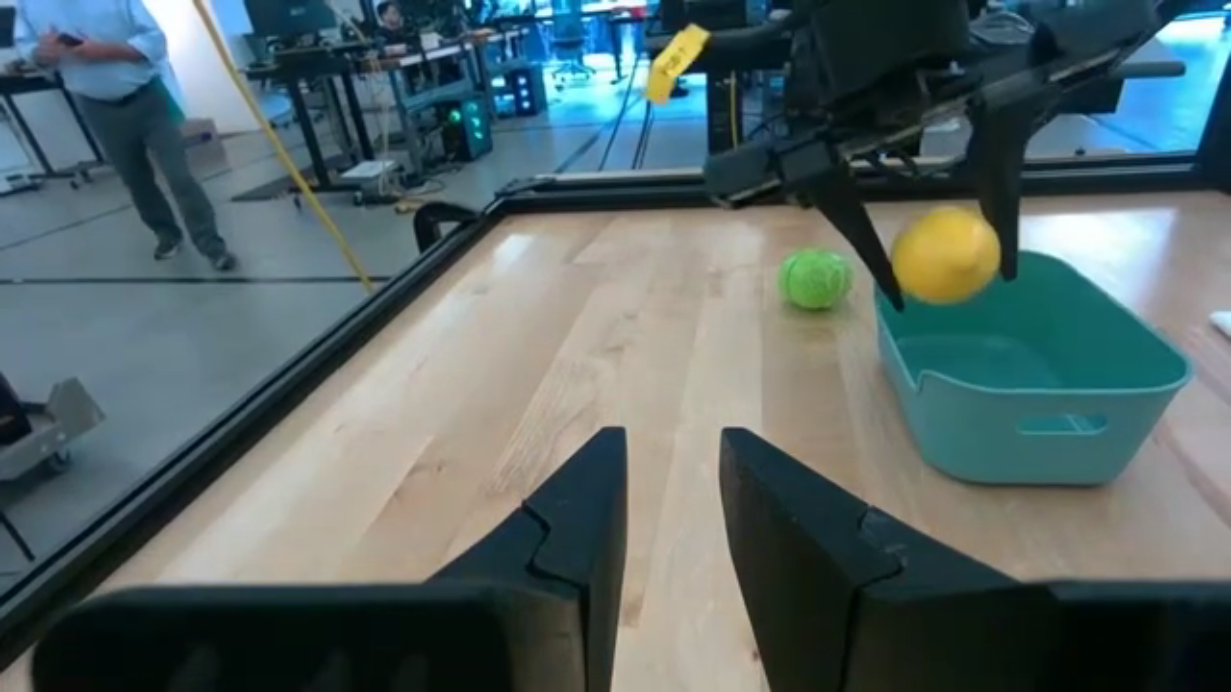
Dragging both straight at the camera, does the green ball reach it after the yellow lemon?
yes
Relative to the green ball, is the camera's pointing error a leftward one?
yes
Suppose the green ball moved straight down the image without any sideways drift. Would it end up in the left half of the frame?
no
